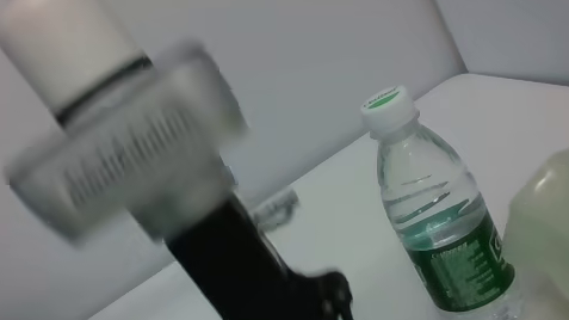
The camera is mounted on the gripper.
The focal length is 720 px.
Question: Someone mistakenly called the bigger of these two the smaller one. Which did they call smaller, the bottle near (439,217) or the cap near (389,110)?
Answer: the bottle

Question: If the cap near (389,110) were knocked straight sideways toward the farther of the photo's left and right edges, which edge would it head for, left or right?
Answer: left

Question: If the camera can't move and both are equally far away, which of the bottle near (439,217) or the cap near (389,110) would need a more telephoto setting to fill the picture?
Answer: the cap

